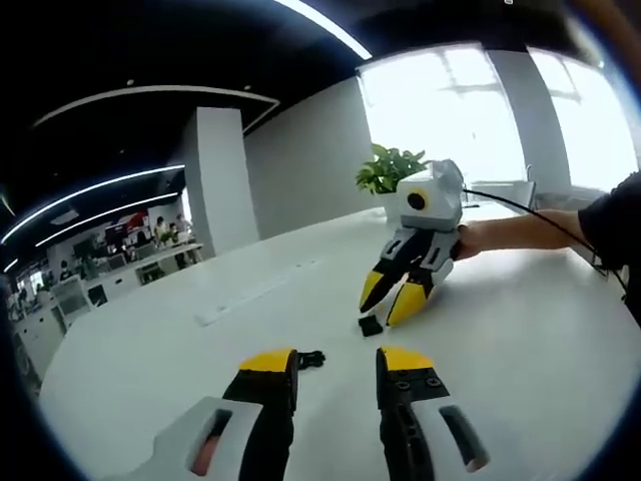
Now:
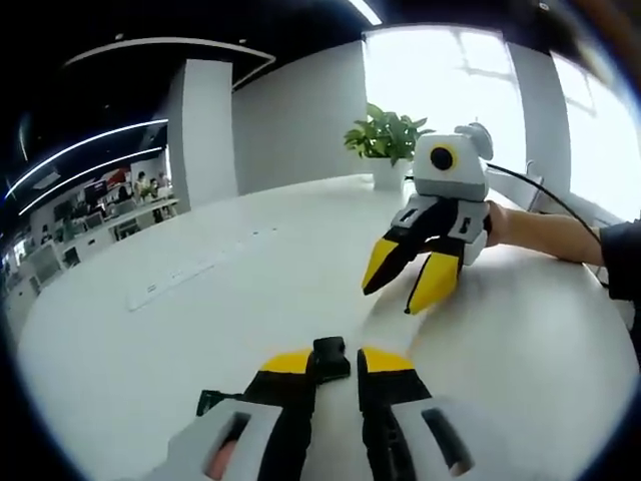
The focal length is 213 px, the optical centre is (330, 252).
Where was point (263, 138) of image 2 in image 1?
[278, 182]
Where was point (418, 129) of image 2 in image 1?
[419, 161]
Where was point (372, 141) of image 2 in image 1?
[380, 179]
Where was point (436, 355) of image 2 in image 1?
[434, 322]
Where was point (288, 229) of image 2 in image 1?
[321, 262]
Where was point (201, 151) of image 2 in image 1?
[220, 197]
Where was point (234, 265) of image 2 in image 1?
[285, 289]
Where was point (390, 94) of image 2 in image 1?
[391, 127]
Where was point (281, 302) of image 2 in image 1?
[329, 306]
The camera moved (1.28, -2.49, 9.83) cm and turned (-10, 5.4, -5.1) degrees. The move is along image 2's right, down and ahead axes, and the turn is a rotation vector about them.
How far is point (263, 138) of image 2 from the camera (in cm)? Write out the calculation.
In image 1: (278, 182)
Lens distortion: too large to triangulate
Depth ~ 274.1 cm
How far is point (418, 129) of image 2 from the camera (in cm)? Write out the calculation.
In image 1: (419, 161)
Lens distortion: too large to triangulate
Depth ~ 71.9 cm
